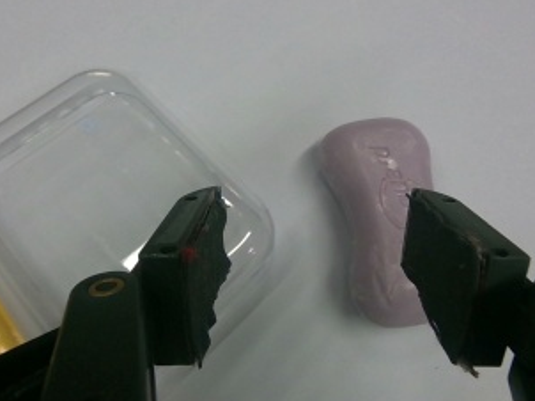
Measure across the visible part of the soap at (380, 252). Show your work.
Real size ≈ 8.8 cm
Edge pixels: (367, 119), (388, 326)
Size in the image = √((388 − 367)² + (326 − 119)²) = 208 px
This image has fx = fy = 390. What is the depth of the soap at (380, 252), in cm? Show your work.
Depth = focal length × real size / size in the image = 390 × 8.8 / 208 = 16.5 cm
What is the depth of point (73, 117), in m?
0.198
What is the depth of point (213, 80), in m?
0.211
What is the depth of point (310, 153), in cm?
19.7
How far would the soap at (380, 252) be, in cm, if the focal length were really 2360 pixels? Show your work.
Depth = focal length × real size / size in the image = 2360 × 8.8 / 208 = 99.8 cm
